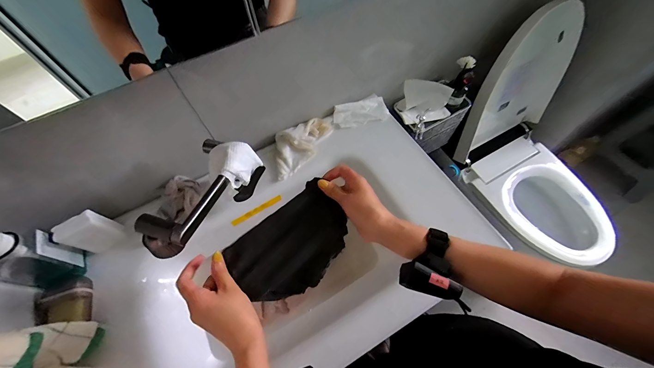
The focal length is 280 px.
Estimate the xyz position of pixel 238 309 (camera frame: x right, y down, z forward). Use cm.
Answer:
(-10.7, 15.2, 33.6)

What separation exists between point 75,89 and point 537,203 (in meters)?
2.126

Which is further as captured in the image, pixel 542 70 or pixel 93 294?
pixel 542 70

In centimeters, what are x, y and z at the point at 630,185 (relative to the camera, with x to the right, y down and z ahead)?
(152.3, 0.6, 139.7)

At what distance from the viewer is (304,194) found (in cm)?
42.6

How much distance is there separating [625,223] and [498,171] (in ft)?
3.739

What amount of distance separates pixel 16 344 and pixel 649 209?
231.0 cm

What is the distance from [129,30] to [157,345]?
0.632m

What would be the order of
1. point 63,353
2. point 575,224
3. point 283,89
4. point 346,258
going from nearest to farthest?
point 63,353 → point 283,89 → point 346,258 → point 575,224

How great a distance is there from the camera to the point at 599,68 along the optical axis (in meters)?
1.129

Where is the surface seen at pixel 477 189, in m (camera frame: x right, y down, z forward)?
(0.549, 0.021, 1.016)

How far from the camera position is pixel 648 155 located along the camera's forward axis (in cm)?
125.1

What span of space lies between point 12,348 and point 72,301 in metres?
0.162

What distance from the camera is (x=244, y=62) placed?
2.022ft

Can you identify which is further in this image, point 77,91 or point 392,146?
point 77,91

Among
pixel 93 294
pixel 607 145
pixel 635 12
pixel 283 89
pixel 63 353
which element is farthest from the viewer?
pixel 607 145

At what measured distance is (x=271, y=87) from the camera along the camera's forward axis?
65.3 cm

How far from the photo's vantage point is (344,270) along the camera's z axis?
2.374 feet

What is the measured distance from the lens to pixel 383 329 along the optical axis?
1.541 ft

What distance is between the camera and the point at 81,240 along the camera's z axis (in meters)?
0.509

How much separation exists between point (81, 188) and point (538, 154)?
140.0 cm

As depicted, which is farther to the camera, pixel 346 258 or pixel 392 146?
pixel 346 258

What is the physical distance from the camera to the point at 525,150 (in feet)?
3.536
